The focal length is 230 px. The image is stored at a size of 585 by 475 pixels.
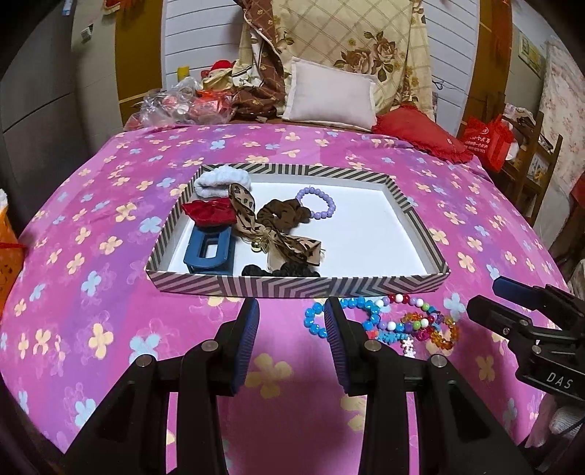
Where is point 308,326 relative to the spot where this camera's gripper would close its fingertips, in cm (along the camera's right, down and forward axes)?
(1.5, 4.1, 7.1)

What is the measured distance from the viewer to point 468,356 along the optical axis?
17.4cm

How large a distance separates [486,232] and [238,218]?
481 mm

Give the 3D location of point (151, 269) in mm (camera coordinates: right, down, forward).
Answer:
(-144, 24, 195)

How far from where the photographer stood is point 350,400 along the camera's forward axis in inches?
6.07

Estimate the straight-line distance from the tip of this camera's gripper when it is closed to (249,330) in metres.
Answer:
0.039

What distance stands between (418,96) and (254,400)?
4.130 ft

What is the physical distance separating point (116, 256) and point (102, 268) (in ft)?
0.090

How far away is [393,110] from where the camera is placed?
0.809m

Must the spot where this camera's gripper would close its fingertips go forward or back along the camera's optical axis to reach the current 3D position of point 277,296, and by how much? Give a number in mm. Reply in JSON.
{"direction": "forward", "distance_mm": 89}

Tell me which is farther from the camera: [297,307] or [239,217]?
[239,217]

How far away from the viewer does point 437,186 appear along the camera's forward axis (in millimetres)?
457

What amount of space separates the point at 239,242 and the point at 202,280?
8.7 centimetres

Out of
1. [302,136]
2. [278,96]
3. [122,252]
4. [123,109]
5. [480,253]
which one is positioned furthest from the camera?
[123,109]

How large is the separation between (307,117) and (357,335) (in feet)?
3.027

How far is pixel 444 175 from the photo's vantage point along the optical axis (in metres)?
0.521

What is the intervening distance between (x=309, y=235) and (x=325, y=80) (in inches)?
35.07

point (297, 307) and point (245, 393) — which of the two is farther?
point (297, 307)

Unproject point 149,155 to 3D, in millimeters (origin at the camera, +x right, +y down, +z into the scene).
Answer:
(-378, -239, 471)

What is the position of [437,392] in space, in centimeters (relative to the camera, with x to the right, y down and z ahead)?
(4.6, 4.7, 4.9)

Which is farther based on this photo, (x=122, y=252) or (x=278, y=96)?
(x=278, y=96)

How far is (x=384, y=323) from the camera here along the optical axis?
0.201 m

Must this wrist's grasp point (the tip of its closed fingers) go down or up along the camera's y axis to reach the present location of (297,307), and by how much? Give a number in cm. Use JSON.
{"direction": "down", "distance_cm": 2.7}

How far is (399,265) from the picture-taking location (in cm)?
26.6

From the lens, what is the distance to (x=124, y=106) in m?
0.863

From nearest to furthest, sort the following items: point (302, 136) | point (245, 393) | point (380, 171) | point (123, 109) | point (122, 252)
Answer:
point (245, 393) < point (122, 252) < point (380, 171) < point (302, 136) < point (123, 109)

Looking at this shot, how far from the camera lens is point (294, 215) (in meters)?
0.269
